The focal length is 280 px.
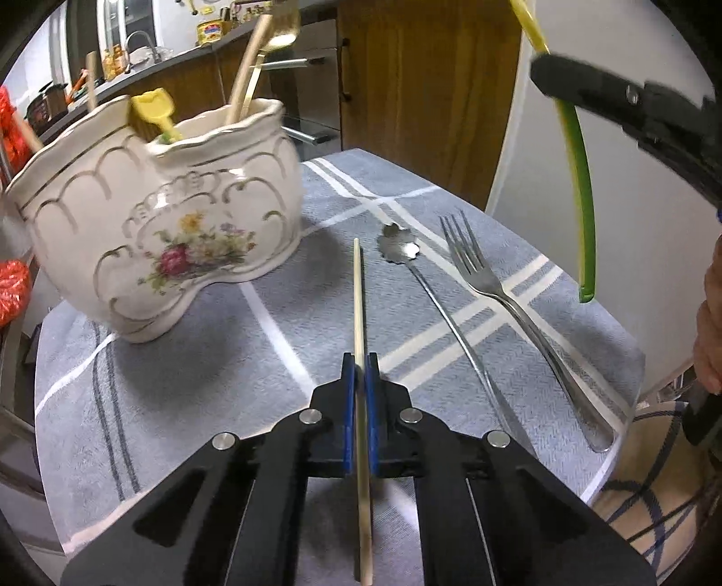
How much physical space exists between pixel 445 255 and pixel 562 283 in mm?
94

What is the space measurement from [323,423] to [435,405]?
0.07 metres

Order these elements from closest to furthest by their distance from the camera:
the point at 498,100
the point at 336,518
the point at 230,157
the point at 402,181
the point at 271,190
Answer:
the point at 336,518 → the point at 230,157 → the point at 271,190 → the point at 402,181 → the point at 498,100

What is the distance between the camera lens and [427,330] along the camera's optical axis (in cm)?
14.5

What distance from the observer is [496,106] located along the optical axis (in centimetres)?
27.2

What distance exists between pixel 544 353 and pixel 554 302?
0.04 m

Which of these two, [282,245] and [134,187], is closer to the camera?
[134,187]

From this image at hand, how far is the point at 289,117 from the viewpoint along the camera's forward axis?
70.6 cm

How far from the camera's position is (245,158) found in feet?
0.37

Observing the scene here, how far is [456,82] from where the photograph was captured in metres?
0.29

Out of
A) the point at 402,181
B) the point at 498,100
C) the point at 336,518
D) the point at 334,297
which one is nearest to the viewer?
the point at 336,518

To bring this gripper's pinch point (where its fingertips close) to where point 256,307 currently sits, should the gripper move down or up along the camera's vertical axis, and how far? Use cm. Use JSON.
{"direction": "up", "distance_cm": 2.8}

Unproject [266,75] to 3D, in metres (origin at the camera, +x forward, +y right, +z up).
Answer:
(0.658, -0.298, 0.721)

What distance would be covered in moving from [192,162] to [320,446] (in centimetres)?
12.7

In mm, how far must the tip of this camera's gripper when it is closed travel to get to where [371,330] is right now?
24

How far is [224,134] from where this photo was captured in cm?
9.8

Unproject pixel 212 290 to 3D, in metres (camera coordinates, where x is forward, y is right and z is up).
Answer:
(0.165, -0.095, 0.004)

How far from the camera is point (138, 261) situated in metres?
0.10

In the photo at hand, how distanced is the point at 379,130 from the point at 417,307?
0.46 metres

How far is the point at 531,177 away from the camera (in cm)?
21.0

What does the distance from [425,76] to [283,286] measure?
39.9 centimetres

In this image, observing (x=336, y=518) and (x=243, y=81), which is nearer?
(x=336, y=518)

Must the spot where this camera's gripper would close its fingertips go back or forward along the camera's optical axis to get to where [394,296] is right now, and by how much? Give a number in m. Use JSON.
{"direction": "forward", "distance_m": 0.030}

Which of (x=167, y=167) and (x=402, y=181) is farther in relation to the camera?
(x=402, y=181)

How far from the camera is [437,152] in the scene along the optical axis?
0.40 metres

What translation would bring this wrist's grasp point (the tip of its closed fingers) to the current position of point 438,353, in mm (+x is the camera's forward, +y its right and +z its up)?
(6, 42, 6)

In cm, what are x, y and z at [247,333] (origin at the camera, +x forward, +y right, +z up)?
(14.5, -6.1, -2.1)
